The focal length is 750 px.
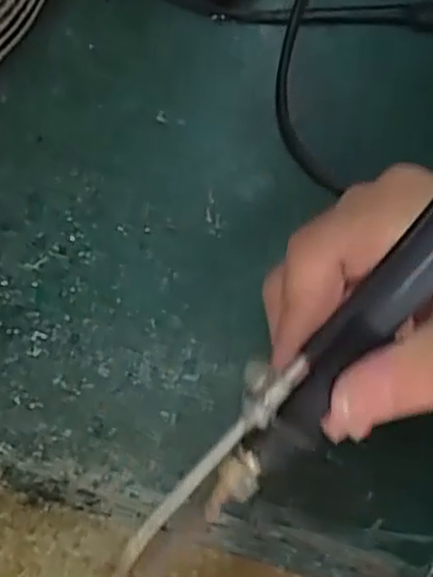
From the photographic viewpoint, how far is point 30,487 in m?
0.302

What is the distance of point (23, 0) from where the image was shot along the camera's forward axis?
358 millimetres

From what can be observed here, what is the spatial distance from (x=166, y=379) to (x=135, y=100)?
14.8 cm

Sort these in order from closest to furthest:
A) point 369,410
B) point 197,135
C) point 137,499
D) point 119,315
point 369,410
point 137,499
point 119,315
point 197,135

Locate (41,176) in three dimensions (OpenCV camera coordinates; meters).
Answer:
(-0.086, -0.055, 0.357)

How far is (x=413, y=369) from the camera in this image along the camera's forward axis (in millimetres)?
229

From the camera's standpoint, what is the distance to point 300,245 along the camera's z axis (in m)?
0.240

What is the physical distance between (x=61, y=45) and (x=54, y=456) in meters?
0.212

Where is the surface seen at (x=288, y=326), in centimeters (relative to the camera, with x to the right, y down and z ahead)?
(2.1, 1.1, 22.5)

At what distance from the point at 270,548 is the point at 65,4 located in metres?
0.287

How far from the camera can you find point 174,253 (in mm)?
350

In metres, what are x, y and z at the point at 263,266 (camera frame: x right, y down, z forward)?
(0.021, -0.010, 0.346)

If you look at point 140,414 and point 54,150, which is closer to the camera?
point 140,414

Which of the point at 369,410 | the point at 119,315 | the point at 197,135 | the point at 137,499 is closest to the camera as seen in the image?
the point at 369,410

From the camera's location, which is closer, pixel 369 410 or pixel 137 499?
pixel 369 410

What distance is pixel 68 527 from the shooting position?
11.60 inches

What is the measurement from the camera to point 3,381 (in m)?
0.319

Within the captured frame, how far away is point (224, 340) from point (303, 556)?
0.092 metres

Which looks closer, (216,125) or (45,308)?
(45,308)

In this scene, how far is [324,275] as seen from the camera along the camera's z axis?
22.9cm

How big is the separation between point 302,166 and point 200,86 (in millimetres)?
69

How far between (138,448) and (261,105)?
0.183 metres

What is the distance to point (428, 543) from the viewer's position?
1.015 feet
